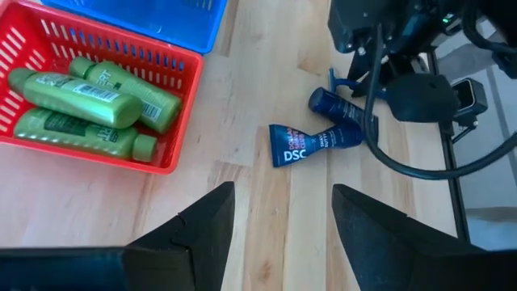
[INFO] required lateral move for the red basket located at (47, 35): left
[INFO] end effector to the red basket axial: 146 millimetres
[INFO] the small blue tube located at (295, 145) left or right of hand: right
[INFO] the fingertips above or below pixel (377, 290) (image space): above
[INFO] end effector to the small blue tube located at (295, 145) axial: 162 millimetres
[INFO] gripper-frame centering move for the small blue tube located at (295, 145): 25 millimetres to the right and 35 millimetres down
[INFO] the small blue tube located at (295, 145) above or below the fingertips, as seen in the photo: above
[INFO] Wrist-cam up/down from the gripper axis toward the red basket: up
